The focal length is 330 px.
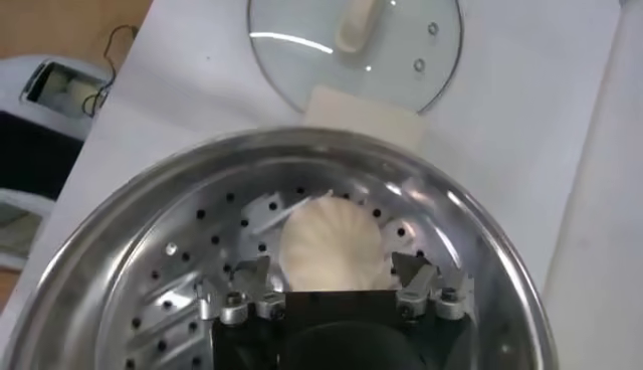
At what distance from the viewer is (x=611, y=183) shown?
441 mm

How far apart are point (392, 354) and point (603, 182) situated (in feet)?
1.572

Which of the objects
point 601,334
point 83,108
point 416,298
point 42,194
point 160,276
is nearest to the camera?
point 416,298

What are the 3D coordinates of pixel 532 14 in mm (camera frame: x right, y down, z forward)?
(295, -249, 462)

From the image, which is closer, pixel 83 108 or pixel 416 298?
pixel 416 298

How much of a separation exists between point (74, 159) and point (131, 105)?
0.595 meters

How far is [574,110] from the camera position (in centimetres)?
45.0

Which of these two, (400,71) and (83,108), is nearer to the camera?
(400,71)

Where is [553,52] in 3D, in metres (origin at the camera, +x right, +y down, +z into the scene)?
(0.320, -0.193, 0.458)

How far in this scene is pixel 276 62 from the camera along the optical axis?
0.421 meters

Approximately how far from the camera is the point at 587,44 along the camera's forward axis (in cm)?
46.3

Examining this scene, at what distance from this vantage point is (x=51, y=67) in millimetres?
917

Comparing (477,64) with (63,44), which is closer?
(477,64)

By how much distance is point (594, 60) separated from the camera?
46.1cm

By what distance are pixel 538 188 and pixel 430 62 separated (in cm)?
22.0

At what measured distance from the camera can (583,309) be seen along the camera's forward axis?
42.3 centimetres

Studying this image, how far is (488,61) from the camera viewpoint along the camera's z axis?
448 millimetres

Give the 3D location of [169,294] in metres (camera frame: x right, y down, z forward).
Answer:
(-0.125, 0.083, 0.266)

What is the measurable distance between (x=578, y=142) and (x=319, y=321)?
0.477 metres

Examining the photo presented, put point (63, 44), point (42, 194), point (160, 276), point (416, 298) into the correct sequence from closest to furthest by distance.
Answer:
1. point (416, 298)
2. point (160, 276)
3. point (42, 194)
4. point (63, 44)

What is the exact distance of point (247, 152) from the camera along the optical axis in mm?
263

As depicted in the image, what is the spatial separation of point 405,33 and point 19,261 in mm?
1082

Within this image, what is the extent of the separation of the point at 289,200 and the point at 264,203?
0.069 feet
